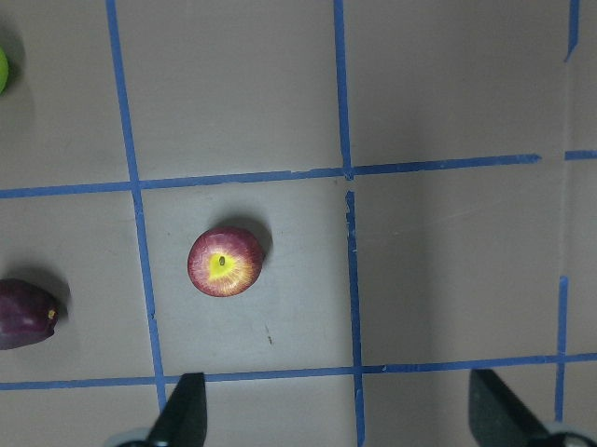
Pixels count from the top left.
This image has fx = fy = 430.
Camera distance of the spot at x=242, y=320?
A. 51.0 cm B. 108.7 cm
A. 51.0 cm
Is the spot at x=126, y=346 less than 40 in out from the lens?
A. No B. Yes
B. Yes
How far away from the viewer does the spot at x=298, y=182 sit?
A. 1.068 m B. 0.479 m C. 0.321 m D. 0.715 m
B. 0.479 m
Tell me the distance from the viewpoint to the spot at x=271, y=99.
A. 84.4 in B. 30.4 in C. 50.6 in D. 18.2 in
D. 18.2 in
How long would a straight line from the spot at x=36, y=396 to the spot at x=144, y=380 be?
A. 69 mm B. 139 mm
B. 139 mm
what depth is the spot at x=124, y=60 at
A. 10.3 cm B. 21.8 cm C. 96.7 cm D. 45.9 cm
D. 45.9 cm
